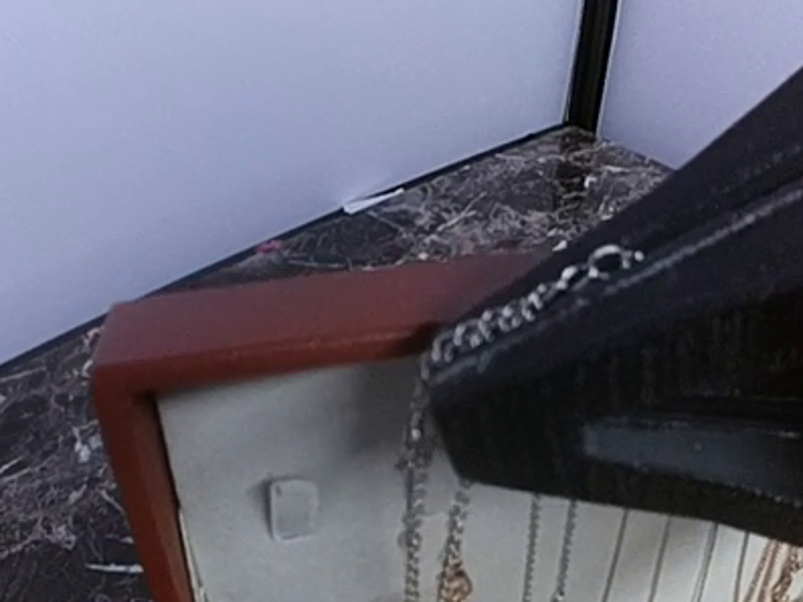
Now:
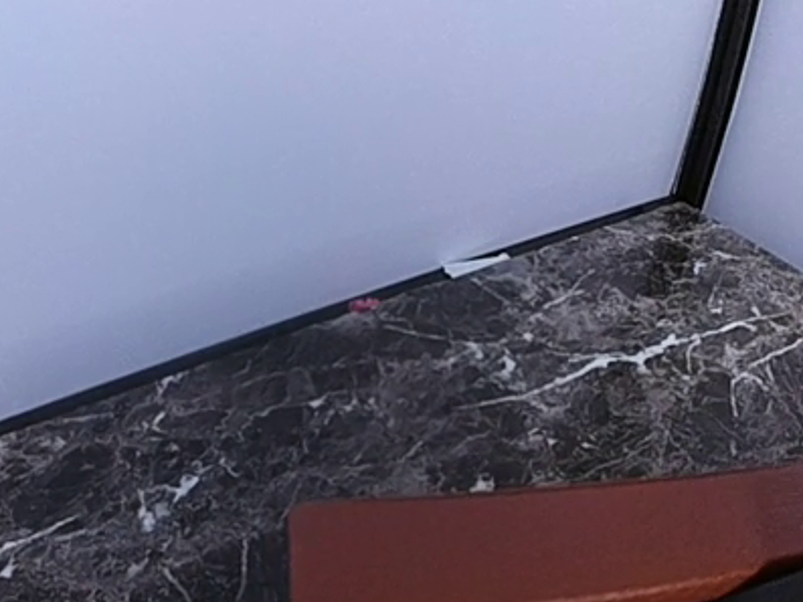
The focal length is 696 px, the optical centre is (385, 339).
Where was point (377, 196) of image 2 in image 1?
[270, 145]
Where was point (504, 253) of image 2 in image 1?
[400, 188]
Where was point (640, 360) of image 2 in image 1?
hidden
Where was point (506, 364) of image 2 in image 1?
hidden
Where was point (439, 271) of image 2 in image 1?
[339, 211]
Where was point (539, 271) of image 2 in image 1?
[432, 199]
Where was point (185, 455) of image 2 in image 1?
hidden
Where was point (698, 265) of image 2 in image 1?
[589, 180]
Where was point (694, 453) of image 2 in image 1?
hidden
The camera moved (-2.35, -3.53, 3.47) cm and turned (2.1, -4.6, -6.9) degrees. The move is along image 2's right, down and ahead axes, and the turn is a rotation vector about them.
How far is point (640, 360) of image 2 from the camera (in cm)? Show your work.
Same point in image 1: hidden, so can't triangulate
Estimated depth ≈ 46.6 cm
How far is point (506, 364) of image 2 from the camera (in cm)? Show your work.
Same point in image 1: hidden, so can't triangulate
Estimated depth ≈ 45.2 cm
